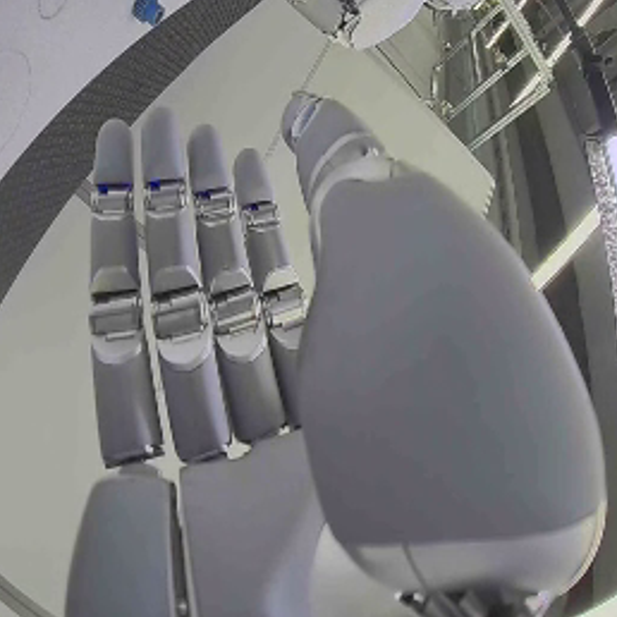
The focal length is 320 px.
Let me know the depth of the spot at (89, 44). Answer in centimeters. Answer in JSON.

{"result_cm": 17.9}

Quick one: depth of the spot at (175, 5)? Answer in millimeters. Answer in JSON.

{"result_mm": 260}

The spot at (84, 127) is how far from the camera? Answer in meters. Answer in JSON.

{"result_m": 0.255}

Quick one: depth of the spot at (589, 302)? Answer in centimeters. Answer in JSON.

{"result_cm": 140.8}

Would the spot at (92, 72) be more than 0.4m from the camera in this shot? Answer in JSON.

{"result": false}

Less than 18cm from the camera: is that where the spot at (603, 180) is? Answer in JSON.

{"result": false}

